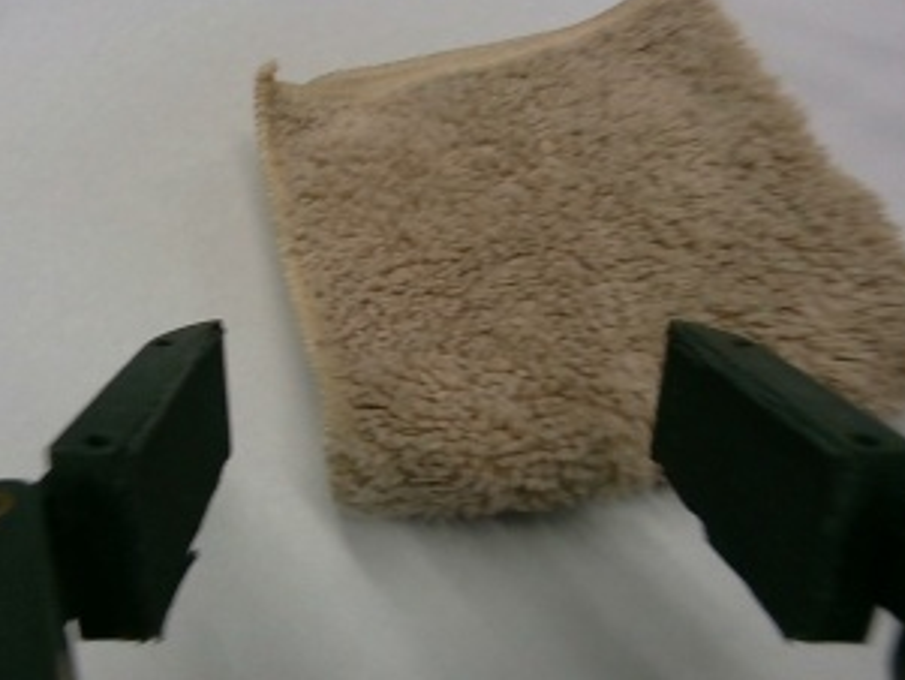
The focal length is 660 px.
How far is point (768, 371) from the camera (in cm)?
7.9
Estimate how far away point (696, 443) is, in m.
0.086
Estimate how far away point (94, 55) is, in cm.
22.9
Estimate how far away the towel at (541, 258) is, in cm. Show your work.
Physical size ≈ 13.3 cm
Edge pixels: (295, 311), (863, 189)
Size in pixels = √((863 − 295)² + (311 − 189)²) = 581 px
Distance from the camera = focal length × physical size ÷ size in pixels = 660 × 13.3 ÷ 581 = 15.1 cm
